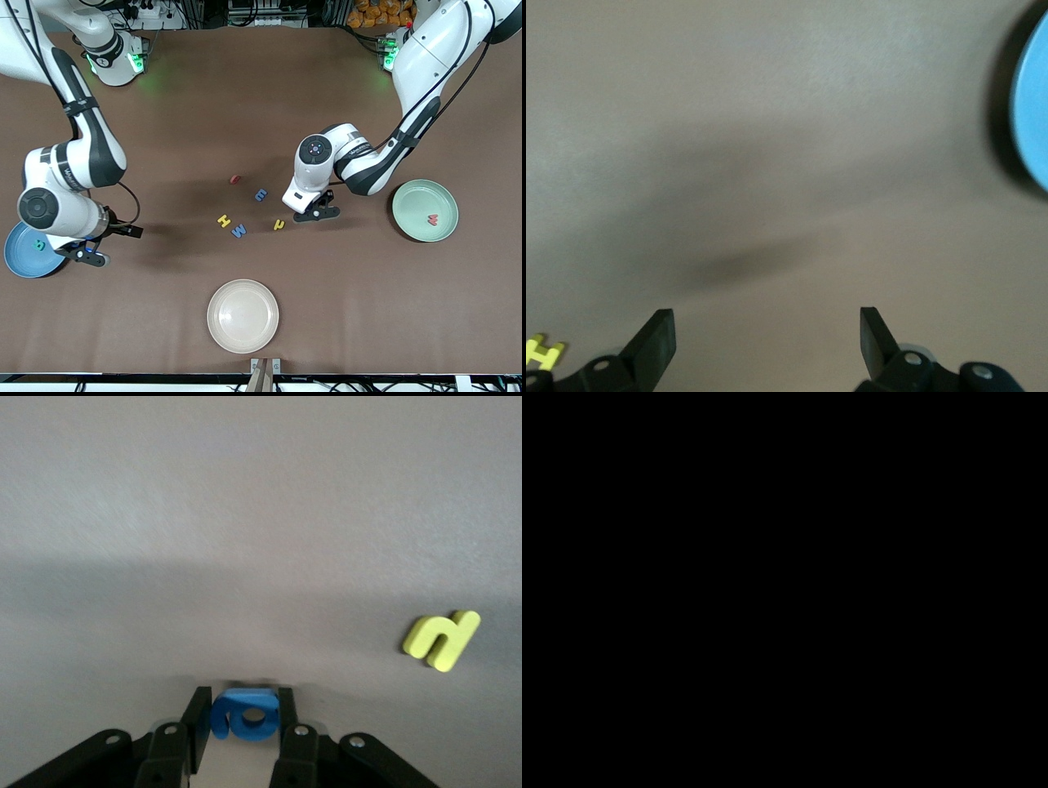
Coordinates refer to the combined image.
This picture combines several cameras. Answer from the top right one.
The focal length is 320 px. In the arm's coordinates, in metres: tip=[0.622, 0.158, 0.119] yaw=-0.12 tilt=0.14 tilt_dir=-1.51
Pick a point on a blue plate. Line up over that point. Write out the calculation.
Blue plate: pixel (1032, 122)
Going straight down, the gripper lands at: (771, 229)
Offset right in the picture ≈ 0.220 m
Offset up in the picture ≈ 0.091 m
Picture right, in the arm's axes = (cos(yaw), sin(yaw)) = (cos(-0.12), sin(-0.12)) = (0.993, -0.120)
Picture up, in the arm's axes = (-sin(yaw), cos(yaw)) = (0.120, 0.993)
Move = offset right · picture right + offset up · picture up = 0.220 · (0.993, -0.120) + 0.091 · (0.120, 0.993) = (0.229, 0.064) m
Goal = tip + move = (0.622, 0.158) + (0.229, 0.064) = (0.851, 0.222) m
Distance to move = √(0.229² + 0.064²) = 0.238 m
Lined up to begin with (within 0.02 m)? 0.238 ≥ 0.02, so no
